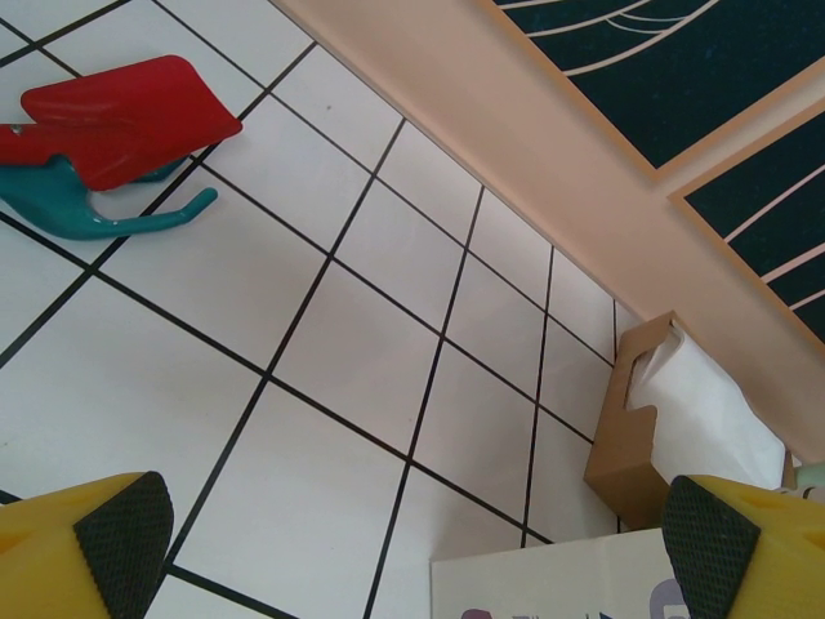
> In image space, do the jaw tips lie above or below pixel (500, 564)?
In the picture, the jaw tips are above pixel (500, 564).
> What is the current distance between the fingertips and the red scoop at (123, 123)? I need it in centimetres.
It measures 26.5 cm.
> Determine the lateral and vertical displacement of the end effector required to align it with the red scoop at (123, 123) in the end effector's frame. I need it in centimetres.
Shift 15.3 cm left and 4.3 cm up.
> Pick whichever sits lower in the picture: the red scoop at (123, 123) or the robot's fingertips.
In the picture, the robot's fingertips appear lower than the red scoop at (123, 123).
